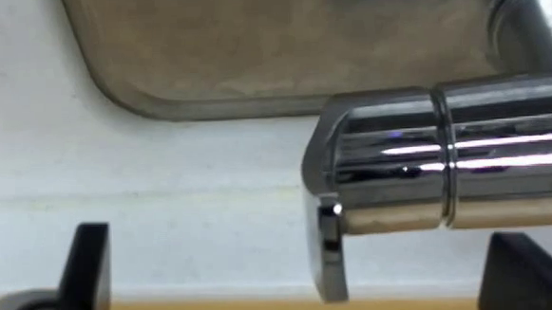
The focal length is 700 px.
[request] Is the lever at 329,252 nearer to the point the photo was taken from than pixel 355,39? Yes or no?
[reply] Yes
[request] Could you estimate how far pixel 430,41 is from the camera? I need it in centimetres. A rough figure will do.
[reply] 29 centimetres
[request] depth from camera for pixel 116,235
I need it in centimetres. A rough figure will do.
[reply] 35 centimetres
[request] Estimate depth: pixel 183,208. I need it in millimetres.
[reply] 351 millimetres
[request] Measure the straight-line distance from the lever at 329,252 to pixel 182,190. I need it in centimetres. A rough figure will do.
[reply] 15 centimetres
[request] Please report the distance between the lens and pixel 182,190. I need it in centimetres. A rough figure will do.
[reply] 35 centimetres
